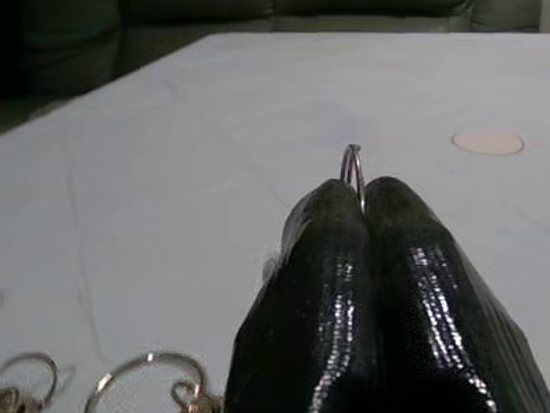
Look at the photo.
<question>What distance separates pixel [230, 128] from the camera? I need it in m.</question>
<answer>Somewhere near 0.445 meters.</answer>
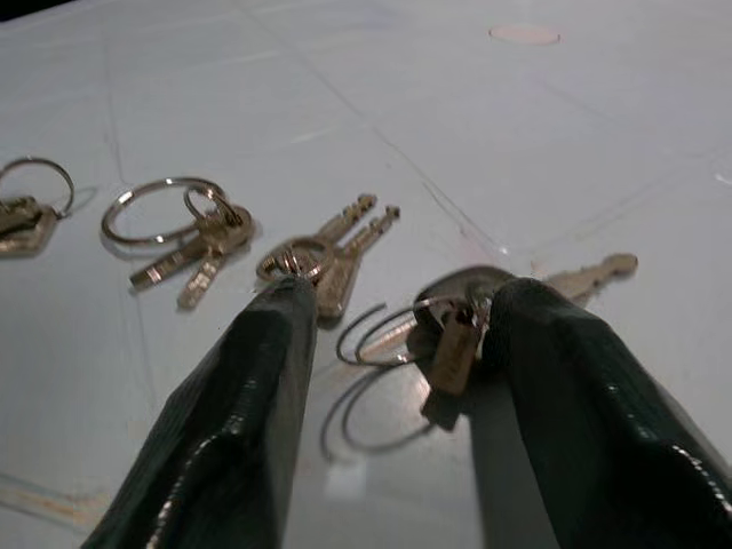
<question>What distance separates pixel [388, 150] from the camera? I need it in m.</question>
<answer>Somewhere near 0.191 meters.</answer>
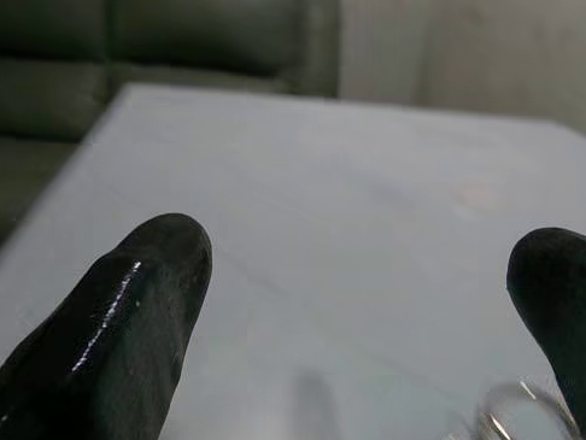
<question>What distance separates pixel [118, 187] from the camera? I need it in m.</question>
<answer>Somewhere near 0.406 meters.</answer>
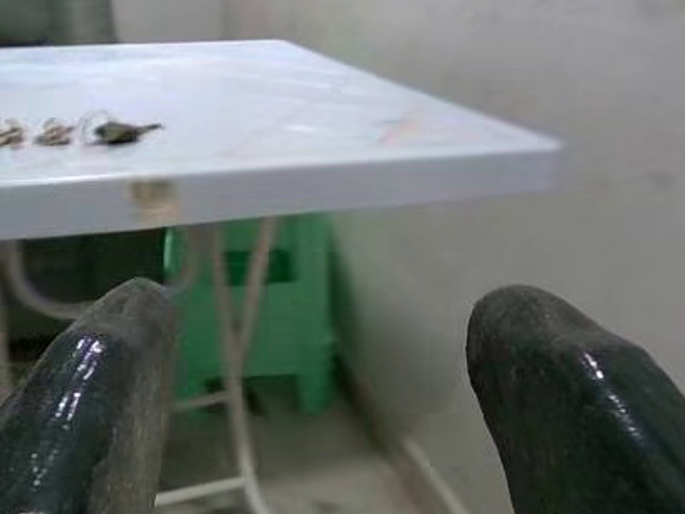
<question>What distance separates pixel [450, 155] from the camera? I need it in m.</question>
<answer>Somewhere near 0.556 meters.</answer>
